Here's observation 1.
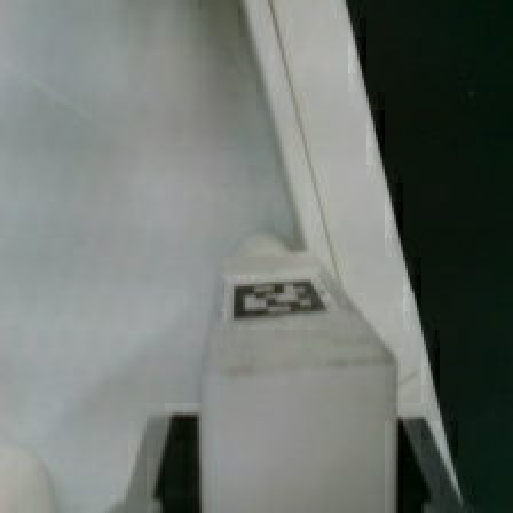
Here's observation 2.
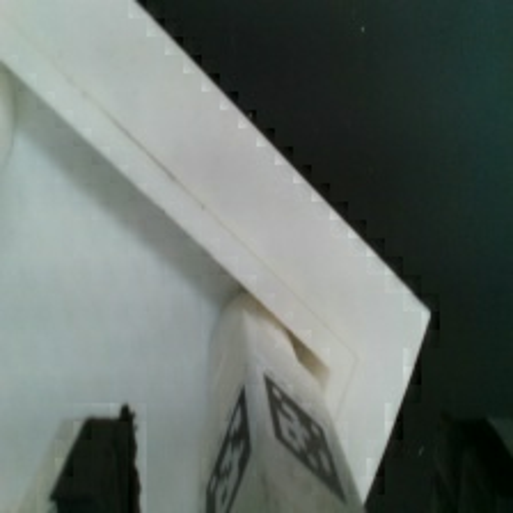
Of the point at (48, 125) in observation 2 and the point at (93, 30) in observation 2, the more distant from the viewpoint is the point at (48, 125) in observation 2.
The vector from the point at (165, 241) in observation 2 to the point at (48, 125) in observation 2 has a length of 4.6 centimetres.
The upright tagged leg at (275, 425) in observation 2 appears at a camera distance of 8.9 centimetres.
